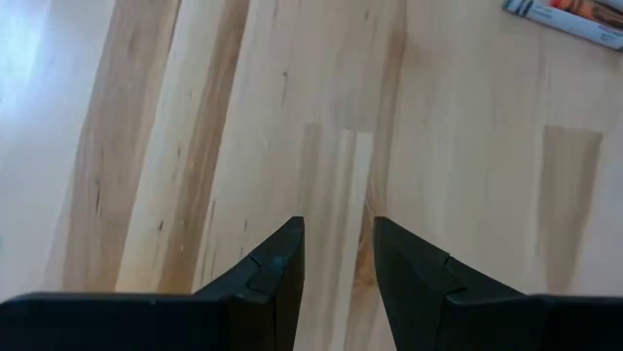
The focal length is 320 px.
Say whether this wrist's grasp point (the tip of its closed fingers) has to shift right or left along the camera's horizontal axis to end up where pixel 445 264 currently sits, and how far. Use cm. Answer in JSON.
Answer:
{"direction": "right", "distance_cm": 1.9}

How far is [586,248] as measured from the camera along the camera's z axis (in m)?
0.17

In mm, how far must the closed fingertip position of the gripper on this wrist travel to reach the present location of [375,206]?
72

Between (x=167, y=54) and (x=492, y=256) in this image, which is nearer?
(x=492, y=256)

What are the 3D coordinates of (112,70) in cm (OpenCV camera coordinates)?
(-12.6, -6.7, 19.5)

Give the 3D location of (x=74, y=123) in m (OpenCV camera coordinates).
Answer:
(-0.147, -0.034, 0.192)

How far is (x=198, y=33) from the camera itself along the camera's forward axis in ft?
0.64

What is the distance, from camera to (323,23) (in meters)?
0.19

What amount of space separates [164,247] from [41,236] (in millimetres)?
75

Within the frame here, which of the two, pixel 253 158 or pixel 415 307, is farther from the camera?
pixel 253 158

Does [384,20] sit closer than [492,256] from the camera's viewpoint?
No

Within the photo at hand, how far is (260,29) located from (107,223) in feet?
0.48

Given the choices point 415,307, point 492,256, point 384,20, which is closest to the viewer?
point 415,307

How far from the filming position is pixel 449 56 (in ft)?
0.61

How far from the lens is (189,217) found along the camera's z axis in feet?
0.59

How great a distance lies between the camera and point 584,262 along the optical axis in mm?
168

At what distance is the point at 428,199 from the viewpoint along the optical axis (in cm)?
17.6

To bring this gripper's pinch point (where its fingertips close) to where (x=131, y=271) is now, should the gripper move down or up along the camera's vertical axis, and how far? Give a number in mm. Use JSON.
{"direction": "down", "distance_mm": 34}

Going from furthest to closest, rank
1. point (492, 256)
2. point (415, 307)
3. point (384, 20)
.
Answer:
point (384, 20), point (492, 256), point (415, 307)

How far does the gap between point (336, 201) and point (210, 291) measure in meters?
0.12

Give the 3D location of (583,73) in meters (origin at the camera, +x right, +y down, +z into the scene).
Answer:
(0.156, -0.060, 0.181)

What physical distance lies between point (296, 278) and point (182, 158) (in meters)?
0.14

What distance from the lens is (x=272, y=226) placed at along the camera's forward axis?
0.18 m

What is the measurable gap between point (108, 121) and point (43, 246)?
0.08 metres

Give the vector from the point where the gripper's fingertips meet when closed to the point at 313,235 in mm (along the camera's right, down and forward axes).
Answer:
(-10, 13, 67)

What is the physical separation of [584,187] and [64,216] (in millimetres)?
298

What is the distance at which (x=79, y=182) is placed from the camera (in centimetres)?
18.7
